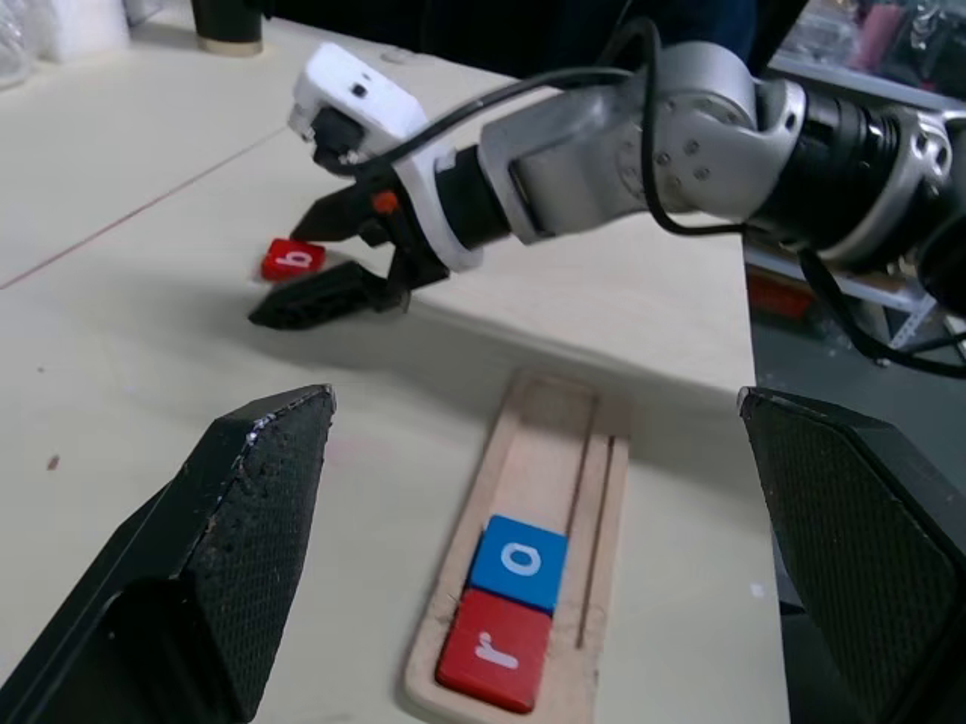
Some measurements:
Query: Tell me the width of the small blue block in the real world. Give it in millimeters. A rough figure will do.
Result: approximately 31 millimeters
